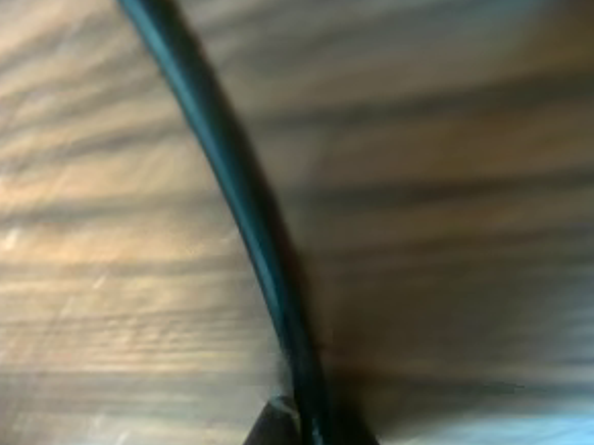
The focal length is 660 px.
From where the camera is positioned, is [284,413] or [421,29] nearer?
[421,29]

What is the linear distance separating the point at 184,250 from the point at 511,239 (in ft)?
0.15

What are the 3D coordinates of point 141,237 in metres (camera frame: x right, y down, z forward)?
(-0.022, 0.002, 0.095)

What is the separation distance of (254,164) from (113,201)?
25mm

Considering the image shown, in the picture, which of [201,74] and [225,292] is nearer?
[201,74]

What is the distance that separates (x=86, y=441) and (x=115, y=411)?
0.02 m

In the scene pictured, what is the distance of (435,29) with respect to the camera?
0.06 metres

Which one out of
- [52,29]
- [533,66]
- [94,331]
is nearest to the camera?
[533,66]

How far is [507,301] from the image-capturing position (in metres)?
0.08

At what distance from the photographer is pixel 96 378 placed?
12.3 cm

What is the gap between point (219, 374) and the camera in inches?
4.22

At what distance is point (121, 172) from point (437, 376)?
5.0cm

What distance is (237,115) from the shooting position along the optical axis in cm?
7.6

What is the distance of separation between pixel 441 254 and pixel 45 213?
6.0 cm

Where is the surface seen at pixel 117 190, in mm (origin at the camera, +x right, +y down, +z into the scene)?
(-24, -4, 92)

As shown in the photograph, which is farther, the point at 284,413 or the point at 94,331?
the point at 94,331

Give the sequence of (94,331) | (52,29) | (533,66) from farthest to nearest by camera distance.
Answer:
(94,331), (52,29), (533,66)

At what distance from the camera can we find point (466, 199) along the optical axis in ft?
0.23

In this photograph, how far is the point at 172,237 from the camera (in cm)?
9.3

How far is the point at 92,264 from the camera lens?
10.3 centimetres

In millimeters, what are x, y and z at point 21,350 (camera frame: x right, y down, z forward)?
(-52, 24, 128)

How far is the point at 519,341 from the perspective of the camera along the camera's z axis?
0.258 feet

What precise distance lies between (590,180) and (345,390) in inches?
1.92
